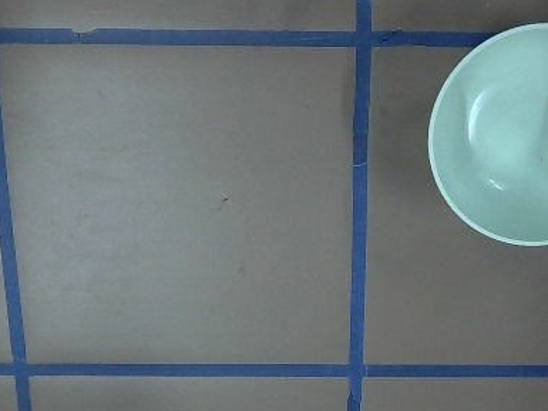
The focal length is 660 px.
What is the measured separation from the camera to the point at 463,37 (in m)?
0.424

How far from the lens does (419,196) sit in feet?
1.483

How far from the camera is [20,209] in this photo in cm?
47.8

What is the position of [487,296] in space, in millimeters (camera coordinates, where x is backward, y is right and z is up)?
(-464, 153, -66)

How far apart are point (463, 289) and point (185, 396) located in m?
0.218

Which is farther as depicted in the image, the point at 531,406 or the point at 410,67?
the point at 531,406

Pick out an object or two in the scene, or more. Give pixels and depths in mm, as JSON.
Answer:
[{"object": "green bowl", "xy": [541, 131], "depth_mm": 431}]

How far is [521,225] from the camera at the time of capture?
0.415 m

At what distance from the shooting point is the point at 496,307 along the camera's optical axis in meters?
0.466

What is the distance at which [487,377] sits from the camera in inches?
18.83

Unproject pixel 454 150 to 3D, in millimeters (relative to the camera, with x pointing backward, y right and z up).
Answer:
(-427, 119, 37)

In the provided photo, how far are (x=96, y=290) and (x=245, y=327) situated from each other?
0.109 metres

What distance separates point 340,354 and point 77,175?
224 mm

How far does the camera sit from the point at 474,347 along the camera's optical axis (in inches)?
18.65

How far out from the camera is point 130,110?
45.4cm

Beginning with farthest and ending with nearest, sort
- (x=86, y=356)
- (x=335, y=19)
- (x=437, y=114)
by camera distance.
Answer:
(x=86, y=356), (x=335, y=19), (x=437, y=114)

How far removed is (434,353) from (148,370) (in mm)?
209

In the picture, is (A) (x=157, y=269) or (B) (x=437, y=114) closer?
(B) (x=437, y=114)
